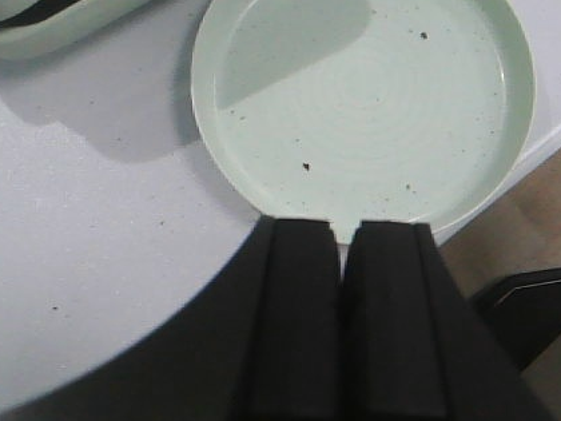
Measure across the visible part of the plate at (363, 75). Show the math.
True size ≈ 18.3 cm
Opposite edges: (194, 104), (530, 60)
Size in pixels = √((530 − 194)² + (104 − 60)²) = 339 px
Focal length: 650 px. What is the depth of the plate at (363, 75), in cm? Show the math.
Distance from the camera = focal length × true size ÷ size in pixels = 650 × 18.3 ÷ 339 = 35.1 cm
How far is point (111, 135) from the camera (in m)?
0.351
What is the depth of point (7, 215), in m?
0.334
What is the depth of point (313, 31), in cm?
37.2
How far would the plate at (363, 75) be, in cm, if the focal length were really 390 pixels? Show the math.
Distance from the camera = focal length × true size ÷ size in pixels = 390 × 18.3 ÷ 339 = 21.1 cm
